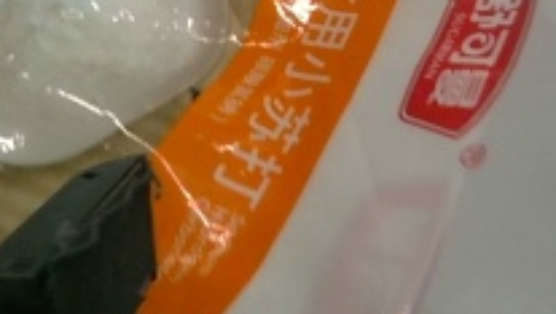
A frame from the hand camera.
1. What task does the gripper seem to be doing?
Picking up or handling a packet
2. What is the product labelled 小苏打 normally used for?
Baking or cleaning
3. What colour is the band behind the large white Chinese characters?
Orange
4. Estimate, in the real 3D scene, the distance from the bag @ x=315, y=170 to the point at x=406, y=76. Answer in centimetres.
2.8
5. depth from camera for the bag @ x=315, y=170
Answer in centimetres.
12.3
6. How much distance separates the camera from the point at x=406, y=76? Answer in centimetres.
12.2
